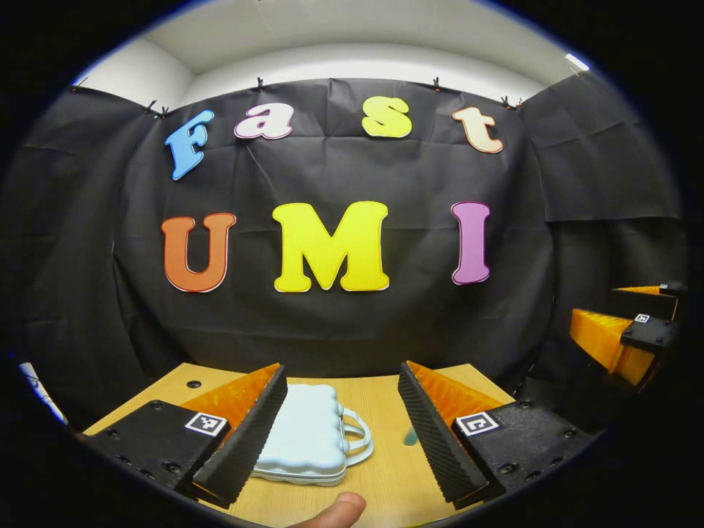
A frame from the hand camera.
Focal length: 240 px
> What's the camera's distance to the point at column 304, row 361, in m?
0.666
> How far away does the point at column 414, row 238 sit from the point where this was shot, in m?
0.671
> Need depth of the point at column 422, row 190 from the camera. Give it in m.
0.674
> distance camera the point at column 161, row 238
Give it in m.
0.607
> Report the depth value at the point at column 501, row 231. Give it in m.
0.690
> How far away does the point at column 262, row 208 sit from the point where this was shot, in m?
0.638
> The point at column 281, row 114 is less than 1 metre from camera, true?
Yes.
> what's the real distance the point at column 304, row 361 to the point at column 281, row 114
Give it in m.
0.955
